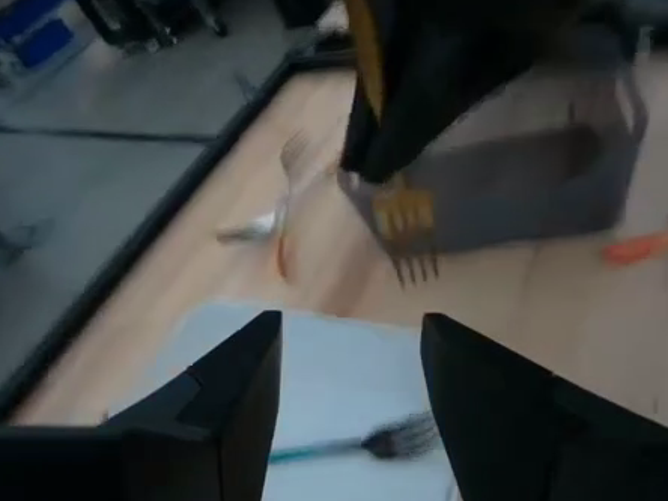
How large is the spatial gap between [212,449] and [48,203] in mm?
3088

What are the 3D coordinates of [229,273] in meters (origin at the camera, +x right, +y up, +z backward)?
(-0.100, -0.021, -0.459)

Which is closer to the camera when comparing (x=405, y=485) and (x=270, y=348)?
(x=270, y=348)

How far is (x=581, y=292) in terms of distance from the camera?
12.64 inches

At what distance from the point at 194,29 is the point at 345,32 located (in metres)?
3.472

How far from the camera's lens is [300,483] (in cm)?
30.1

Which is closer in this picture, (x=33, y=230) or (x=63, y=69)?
(x=33, y=230)

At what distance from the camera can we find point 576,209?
33.7 centimetres

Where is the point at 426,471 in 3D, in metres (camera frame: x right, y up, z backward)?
(0.053, -0.128, -0.281)

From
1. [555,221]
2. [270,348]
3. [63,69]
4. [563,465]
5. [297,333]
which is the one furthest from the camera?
[63,69]

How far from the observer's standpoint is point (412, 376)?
32.0cm

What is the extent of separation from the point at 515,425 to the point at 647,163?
37.6cm

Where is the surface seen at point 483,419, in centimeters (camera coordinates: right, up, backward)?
(2.4, -2.7, -7.8)

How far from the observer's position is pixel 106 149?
2874 mm

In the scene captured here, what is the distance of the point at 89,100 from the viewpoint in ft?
11.674

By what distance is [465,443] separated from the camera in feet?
0.279

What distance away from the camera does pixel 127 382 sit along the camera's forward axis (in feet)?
1.350

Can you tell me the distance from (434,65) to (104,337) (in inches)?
16.53

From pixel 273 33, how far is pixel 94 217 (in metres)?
1.591

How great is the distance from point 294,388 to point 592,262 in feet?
0.728

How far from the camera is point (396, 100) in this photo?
172 millimetres

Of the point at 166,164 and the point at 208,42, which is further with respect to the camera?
the point at 208,42

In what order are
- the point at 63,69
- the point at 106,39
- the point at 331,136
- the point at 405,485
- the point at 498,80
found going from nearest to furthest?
the point at 498,80 → the point at 405,485 → the point at 331,136 → the point at 106,39 → the point at 63,69
